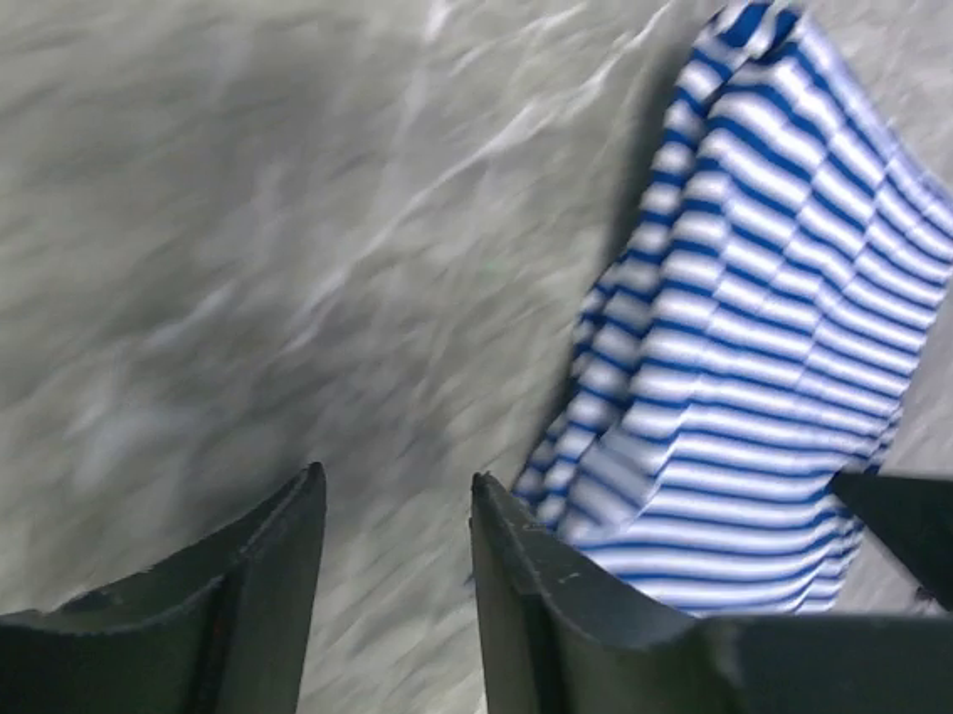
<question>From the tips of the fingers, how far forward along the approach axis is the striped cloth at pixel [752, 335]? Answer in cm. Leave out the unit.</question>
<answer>6.5</answer>
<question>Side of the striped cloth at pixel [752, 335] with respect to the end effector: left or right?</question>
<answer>right</answer>
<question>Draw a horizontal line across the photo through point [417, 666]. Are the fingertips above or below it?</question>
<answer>above</answer>
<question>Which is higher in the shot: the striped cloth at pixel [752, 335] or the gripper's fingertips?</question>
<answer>the striped cloth at pixel [752, 335]</answer>
